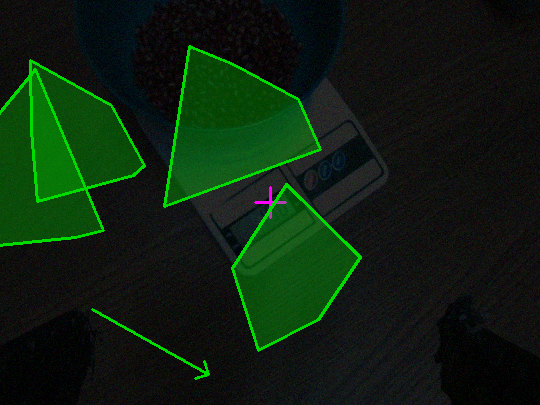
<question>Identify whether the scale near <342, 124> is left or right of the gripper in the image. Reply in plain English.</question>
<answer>To bring the tool in line with the scale near <342, 124>, nudge it right.</answer>
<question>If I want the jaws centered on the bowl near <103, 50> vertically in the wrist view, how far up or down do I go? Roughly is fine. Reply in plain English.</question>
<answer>The vertical component of the bowl near <103, 50>'s offset from the gripper axis, in the wrist image, is 6 cm up.</answer>
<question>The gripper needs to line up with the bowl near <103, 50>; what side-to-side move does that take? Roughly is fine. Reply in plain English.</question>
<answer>Measured left/right from the fingertips, the bowl near <103, 50> sits 11 cm to the left.</answer>
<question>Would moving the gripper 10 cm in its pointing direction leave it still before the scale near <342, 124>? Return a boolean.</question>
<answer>True</answer>
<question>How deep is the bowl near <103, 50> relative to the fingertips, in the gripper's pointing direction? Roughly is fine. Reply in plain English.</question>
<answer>The along-axis distance from the fingertips to the bowl near <103, 50> works out to 18 cm.</answer>
